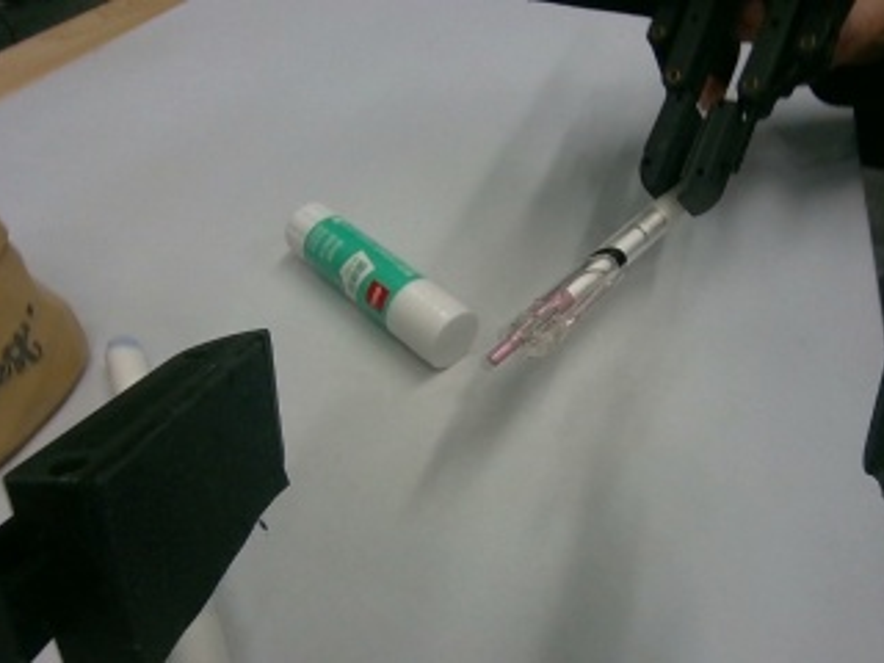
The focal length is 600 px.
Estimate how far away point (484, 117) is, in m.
0.367
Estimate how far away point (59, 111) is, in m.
0.352
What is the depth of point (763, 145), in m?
0.360
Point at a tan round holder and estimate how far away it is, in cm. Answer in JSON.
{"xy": [9, 352], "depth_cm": 18.8}
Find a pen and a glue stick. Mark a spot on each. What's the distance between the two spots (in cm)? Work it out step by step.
Pen: at (540, 330), depth ≈ 18.5 cm
Glue stick: at (404, 302), depth ≈ 22.6 cm
Offset across the image ≈ 5.0 cm
Depth offset = 22.6 − 18.5 = 4.1 cm
Straight-line distance = √(offset across the image² + depth offset²) = √(5.0² + 4.1²) = 6.5 cm
